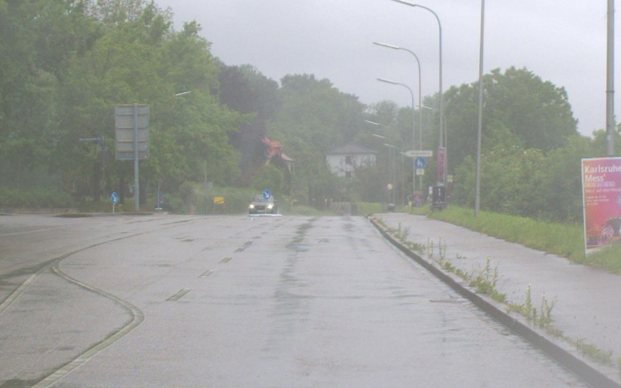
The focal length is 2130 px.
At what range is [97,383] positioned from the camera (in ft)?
50.6

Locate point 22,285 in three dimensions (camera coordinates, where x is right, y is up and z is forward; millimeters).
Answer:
(-3841, -1218, 28423)

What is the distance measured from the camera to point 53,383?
15376mm

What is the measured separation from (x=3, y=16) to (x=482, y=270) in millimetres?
23073

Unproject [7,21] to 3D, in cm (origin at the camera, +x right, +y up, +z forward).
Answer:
(-731, 412, 5142)

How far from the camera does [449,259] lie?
35547 mm

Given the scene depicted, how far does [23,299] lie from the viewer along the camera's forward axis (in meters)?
25.4

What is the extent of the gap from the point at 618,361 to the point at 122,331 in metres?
5.71

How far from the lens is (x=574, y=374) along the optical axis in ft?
54.4

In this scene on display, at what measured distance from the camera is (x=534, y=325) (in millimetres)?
21252

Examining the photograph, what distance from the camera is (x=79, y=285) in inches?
1122

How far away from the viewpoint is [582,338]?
18619 mm

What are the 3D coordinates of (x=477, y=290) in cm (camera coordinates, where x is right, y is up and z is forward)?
(225, -128, 2859)

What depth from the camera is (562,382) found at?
15.9 m
